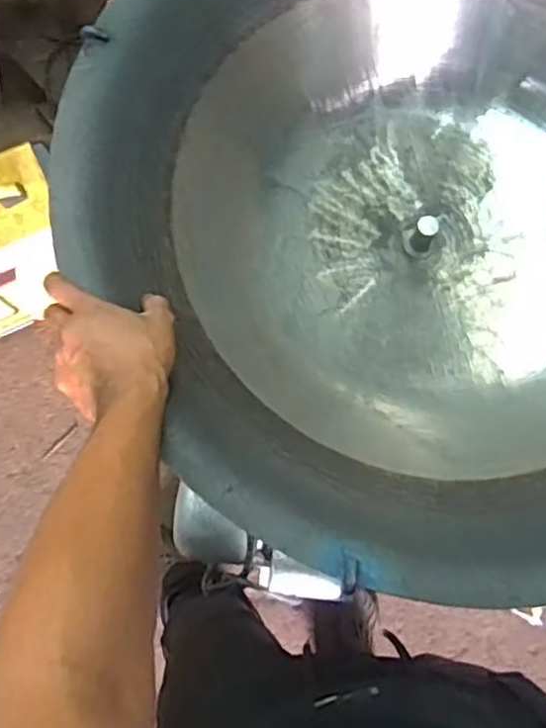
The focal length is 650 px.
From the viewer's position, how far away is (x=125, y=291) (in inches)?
23.54

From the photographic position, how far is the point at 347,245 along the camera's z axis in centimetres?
80.2

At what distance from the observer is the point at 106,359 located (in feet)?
1.69

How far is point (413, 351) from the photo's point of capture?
770 mm

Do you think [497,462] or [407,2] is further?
[407,2]

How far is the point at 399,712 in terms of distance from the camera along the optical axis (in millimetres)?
436

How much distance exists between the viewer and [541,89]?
777 millimetres

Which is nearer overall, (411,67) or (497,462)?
(497,462)

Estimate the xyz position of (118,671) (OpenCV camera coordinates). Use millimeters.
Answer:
(-67, 132, 310)

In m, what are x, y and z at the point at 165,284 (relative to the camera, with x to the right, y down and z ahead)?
(-0.104, -0.083, 0.644)

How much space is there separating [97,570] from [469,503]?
37.1 cm

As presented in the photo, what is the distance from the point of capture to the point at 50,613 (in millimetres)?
303

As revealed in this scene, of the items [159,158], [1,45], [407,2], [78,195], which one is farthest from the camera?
[1,45]

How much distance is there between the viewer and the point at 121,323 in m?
0.52

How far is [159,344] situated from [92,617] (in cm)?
24.8

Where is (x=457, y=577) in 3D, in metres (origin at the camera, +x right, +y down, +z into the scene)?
(0.145, 0.161, 0.520)

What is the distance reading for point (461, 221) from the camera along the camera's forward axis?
813 mm

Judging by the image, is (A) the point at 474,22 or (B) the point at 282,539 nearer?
(B) the point at 282,539

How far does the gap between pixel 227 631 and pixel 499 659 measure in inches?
27.60

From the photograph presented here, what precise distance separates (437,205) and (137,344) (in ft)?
1.58

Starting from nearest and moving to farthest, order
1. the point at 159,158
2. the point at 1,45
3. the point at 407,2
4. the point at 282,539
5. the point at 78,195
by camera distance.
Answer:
the point at 282,539
the point at 78,195
the point at 159,158
the point at 407,2
the point at 1,45

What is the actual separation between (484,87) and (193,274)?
462mm

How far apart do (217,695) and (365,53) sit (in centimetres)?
71.2
